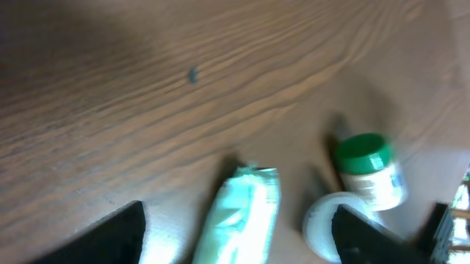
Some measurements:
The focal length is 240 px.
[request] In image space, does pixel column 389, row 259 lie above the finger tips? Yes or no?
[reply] No.
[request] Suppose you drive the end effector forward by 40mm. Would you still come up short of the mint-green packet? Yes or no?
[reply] Yes
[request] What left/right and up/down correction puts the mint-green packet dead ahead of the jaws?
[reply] Slide 2mm right and 96mm down.
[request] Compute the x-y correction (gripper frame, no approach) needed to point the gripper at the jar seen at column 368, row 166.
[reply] The gripper should go 159mm right and 91mm down.
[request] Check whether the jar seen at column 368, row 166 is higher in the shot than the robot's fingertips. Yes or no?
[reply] Yes.
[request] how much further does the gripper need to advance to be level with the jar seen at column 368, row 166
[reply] Roughly 169mm.
